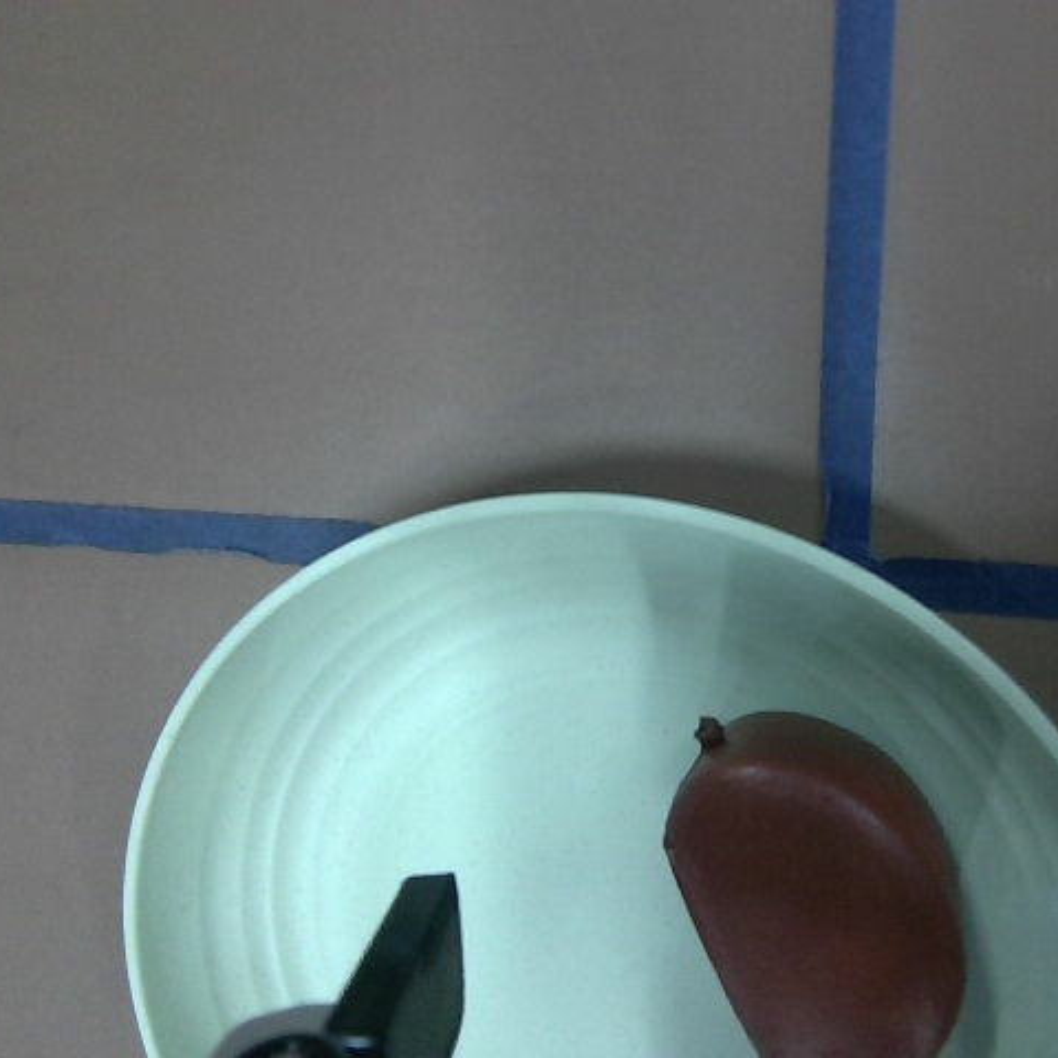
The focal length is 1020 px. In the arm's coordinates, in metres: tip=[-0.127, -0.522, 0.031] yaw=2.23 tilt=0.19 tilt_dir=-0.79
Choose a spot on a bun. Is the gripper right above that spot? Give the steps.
Bun: at (823, 884)
Going straight down, the gripper lands at: (763, 892)
Offset right in the picture ≈ 0.009 m
Offset up in the picture ≈ 0.002 m
Picture right, in the arm's axes = (cos(yaw), sin(yaw)) = (cos(2.23), sin(2.23)) = (-0.612, 0.790)
Picture up, in the arm's axes = (-sin(yaw), cos(yaw)) = (-0.790, -0.612)
Move = offset right × picture right + offset up × picture up = 0.009 × (-0.612, 0.790) + 0.002 × (-0.790, -0.612) = (-0.007, 0.006) m
New position = tip + move = (-0.127, -0.522) + (-0.007, 0.006) = (-0.134, -0.516) m
Length of the move = √((-0.007)² + 0.006²) = 0.009 m
Lined up (within 0.02 m)? 0.009 < 0.02, so yes
